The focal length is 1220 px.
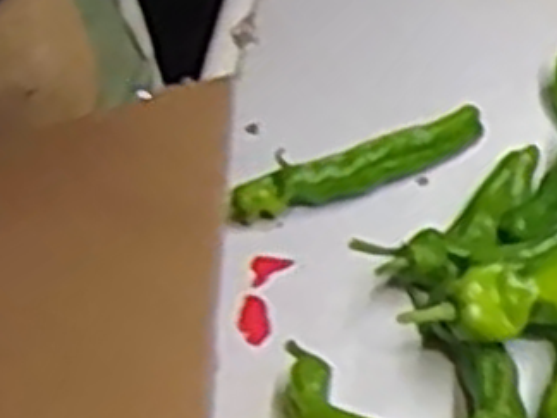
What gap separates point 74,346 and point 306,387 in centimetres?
20.4

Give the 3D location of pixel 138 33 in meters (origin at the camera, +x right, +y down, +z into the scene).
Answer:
(-0.097, -0.124, 0.897)

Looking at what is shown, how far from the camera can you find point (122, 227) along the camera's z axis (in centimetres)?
57.0

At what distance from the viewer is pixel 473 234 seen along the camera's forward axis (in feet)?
2.635

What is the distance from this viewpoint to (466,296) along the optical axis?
2.333 ft

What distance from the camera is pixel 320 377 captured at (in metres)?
0.731

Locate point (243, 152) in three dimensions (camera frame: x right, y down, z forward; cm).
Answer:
(-2.4, -4.1, 89.3)

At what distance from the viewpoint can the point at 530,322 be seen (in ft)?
2.435

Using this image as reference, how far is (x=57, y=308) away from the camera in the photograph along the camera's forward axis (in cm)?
55.6

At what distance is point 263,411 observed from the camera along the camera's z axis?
729 mm

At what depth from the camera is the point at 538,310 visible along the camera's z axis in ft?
2.427

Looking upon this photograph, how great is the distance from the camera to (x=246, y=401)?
73.9cm

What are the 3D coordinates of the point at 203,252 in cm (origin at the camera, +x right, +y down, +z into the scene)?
(-3.2, 1.9, 55.5)
